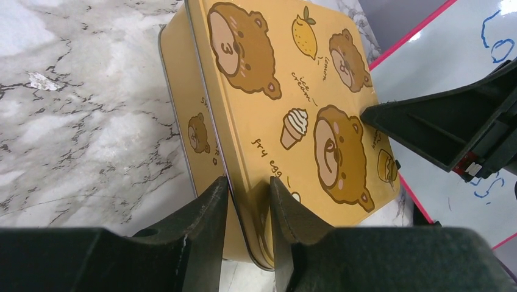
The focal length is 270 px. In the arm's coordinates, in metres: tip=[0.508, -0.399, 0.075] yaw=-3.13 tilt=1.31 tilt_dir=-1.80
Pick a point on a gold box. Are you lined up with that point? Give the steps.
Gold box: pixel (268, 73)
Spot straight below the gripper: (248, 182)
Error right in the picture ~ 0.007 m
Error up in the picture ~ 0.069 m
Picture right, in the arm's axes = (cos(yaw), sin(yaw)) = (cos(-3.13), sin(-3.13)) = (-1.000, -0.012)
Picture up, in the arm's axes = (-sin(yaw), cos(yaw)) = (0.012, -1.000)
Move = error right * picture right + error up * picture up = 0.007 * (-1.000, -0.012) + 0.069 * (0.012, -1.000) = (-0.006, -0.069) m
New position = tip + move = (0.508, -0.399) + (-0.006, -0.069) = (0.502, -0.468) m
Distance to move = sqrt((-0.006)**2 + (-0.069)**2) = 0.069 m
Lined up (within 0.02 m)? 0.069 >= 0.02, so no
